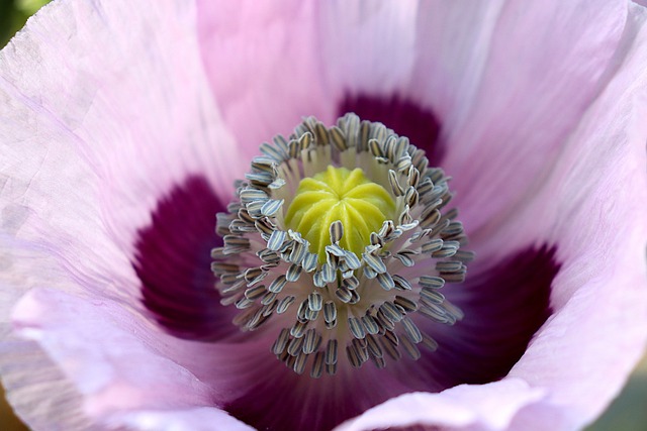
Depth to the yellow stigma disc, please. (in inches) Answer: 7.4
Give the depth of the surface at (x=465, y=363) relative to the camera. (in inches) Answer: 7.2
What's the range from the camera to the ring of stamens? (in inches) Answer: 7.2
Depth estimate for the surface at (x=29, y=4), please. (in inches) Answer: 8.4
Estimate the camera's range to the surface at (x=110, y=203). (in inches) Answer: 7.1
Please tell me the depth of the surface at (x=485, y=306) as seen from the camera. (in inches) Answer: 7.5
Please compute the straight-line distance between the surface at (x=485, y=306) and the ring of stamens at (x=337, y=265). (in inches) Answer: 0.9
